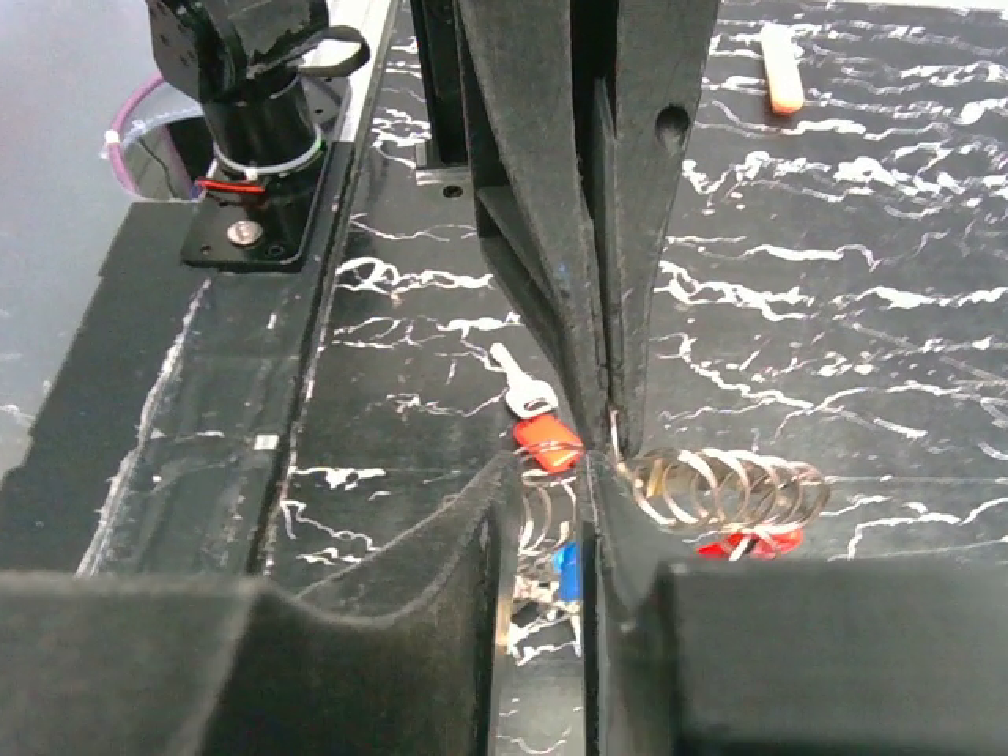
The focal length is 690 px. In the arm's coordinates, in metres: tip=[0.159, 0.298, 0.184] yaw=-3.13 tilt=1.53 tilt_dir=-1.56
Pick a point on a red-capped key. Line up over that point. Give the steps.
Red-capped key: pixel (544, 437)
Where the gripper would land: (530, 674)
Error right in the image ≈ 0.003 m
Error up in the image ≈ 0.110 m
Image right, in the arm's axes = (cos(yaw), sin(yaw)) = (cos(-3.13), sin(-3.13)) = (-1.000, -0.012)
Image up, in the arm's axes = (-sin(yaw), cos(yaw)) = (0.012, -1.000)
Move = error right × image right + error up × image up = 0.003 × (-1.000, -0.012) + 0.110 × (0.012, -1.000) = (-0.002, -0.110) m
Target = tip + move = (0.159, 0.298) + (-0.002, -0.110) = (0.157, 0.188) m
Distance to move = √((-0.002)² + (-0.110)²) = 0.110 m
Lined up already (within 0.02 m)? 0.110 ≥ 0.02, so no
